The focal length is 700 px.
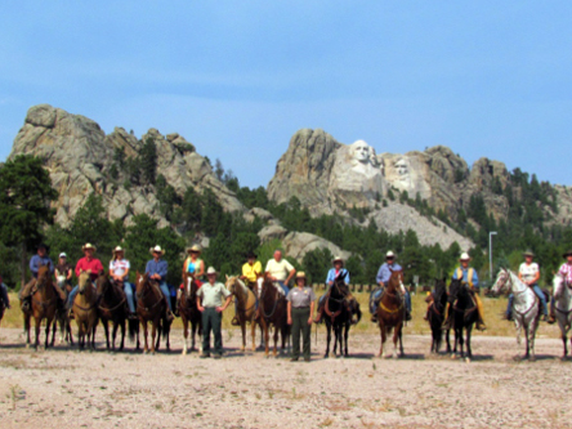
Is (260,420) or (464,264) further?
(464,264)

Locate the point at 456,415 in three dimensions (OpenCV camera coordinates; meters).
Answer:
(2.79, 3.28, 11.36)

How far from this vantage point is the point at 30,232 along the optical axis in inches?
2909

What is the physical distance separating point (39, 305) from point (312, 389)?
994 cm

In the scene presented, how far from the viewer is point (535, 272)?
64.8ft

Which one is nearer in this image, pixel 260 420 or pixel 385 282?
pixel 260 420

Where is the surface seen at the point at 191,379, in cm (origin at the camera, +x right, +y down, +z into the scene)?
(-205, 358, 1507)

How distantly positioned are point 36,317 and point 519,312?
45.2 feet

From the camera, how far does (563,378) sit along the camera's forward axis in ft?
51.7

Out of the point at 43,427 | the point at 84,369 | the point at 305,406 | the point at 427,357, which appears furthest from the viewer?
the point at 427,357

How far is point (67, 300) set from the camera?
21.8 meters

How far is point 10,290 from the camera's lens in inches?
2946

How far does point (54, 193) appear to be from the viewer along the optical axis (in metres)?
78.6

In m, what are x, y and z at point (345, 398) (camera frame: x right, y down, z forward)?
(1.10, 3.39, 12.79)

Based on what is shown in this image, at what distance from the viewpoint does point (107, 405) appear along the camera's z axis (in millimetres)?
11801

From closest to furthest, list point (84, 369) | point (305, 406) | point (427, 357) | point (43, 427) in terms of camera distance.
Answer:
point (43, 427), point (305, 406), point (84, 369), point (427, 357)

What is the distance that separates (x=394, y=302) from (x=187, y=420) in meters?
9.26

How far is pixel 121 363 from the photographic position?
58.3ft

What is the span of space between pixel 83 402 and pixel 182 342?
13.5 metres

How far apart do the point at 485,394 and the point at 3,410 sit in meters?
8.65

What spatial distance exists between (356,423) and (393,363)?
7907 mm

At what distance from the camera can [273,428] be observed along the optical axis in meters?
10.3

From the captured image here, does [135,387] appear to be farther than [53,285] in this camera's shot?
No
